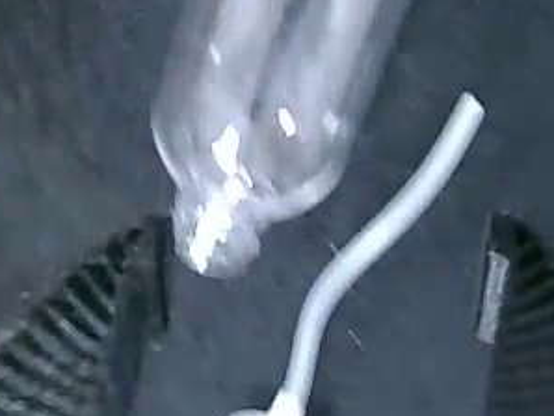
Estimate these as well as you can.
**Is it more than 0.08 m from the camera to the surface at (179, 4)? Yes or no?**
Yes.

**How distant is the surface at (315, 294) from the surface at (445, 266) (m)?**
0.033

**Which is closer to the camera if you compare the surface at (441, 251) and the surface at (28, 364)?**
surface at (28, 364)

**closer one? the surface at (378, 69) / the surface at (222, 277)**
surface at (378, 69)

**Say the depth of the surface at (445, 266). Answer in m.**
0.205

**Kindly provide the distance between the surface at (441, 251) and the surface at (179, 4). Answer in m.**
0.085

**distance camera the surface at (315, 294)
Answer in m.**
0.214

